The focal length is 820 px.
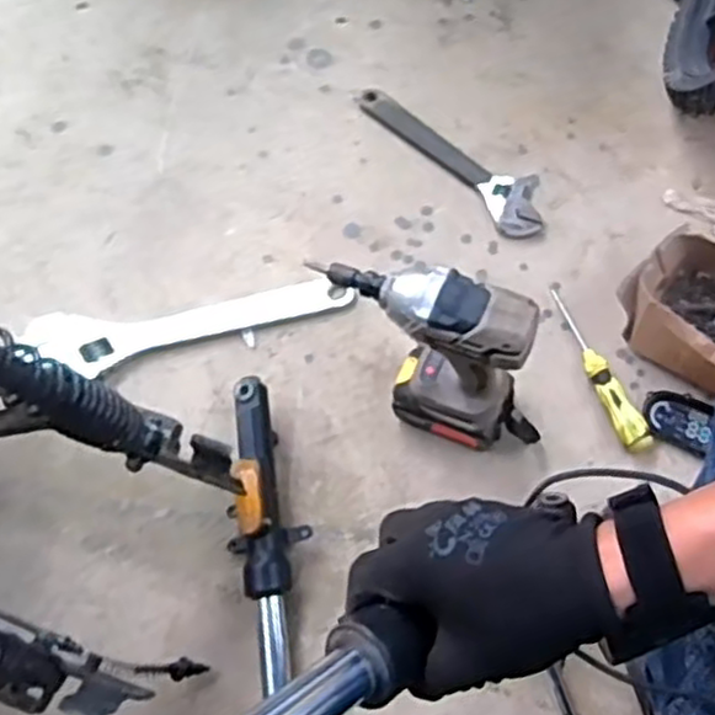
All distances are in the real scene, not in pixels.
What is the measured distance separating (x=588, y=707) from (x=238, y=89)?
837mm

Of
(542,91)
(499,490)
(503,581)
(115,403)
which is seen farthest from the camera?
(542,91)

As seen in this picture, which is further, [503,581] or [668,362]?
[668,362]

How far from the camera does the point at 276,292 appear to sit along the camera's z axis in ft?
3.133

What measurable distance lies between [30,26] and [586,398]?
87.3cm

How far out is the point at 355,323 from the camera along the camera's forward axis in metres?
0.920

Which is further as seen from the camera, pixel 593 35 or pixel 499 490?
pixel 593 35

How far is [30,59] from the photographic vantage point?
1131 millimetres

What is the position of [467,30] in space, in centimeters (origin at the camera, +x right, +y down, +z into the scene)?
(15.2, -43.9, 107.9)

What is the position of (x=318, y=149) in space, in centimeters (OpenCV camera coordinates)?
(-4.1, -25.6, 102.1)

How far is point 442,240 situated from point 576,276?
16.3 cm

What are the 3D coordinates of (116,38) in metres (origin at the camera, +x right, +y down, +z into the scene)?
(-0.304, -0.419, 1.133)

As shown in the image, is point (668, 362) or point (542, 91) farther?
point (542, 91)

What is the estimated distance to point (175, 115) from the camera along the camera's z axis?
1067 millimetres

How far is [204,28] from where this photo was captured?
112.6 centimetres

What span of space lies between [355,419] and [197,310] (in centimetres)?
22.3

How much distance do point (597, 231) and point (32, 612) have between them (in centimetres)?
71.2

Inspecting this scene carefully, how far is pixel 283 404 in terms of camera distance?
2.936 ft

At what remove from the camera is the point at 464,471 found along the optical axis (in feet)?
2.741

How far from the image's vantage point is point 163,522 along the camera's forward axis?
0.843 metres

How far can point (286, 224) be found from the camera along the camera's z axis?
98.1 centimetres

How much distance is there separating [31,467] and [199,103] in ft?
1.582

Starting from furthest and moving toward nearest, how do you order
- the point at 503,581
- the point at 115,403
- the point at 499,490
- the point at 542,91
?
the point at 542,91 → the point at 499,490 → the point at 115,403 → the point at 503,581
